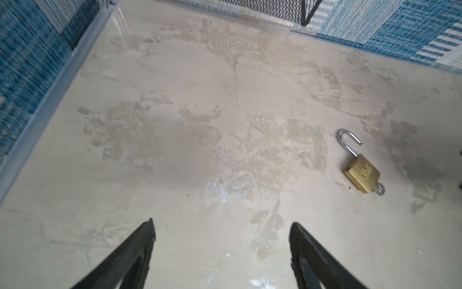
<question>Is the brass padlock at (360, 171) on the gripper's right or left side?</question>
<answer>right</answer>
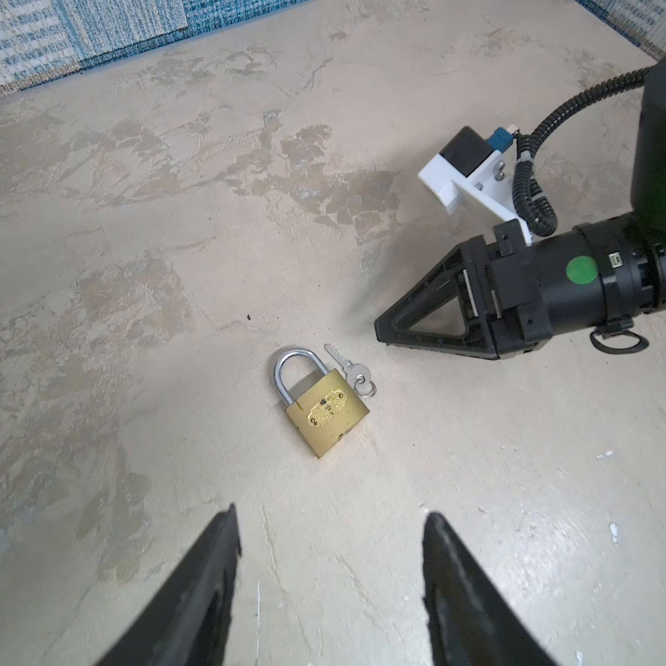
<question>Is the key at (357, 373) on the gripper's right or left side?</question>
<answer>right</answer>
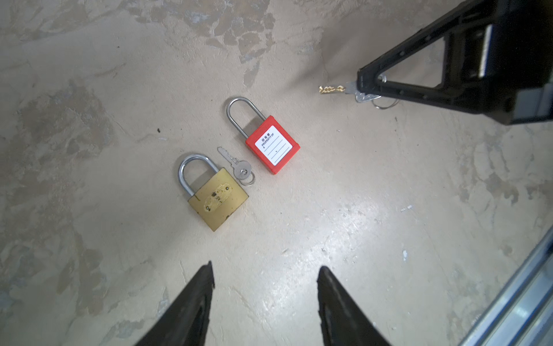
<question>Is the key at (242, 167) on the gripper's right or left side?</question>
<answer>left</answer>
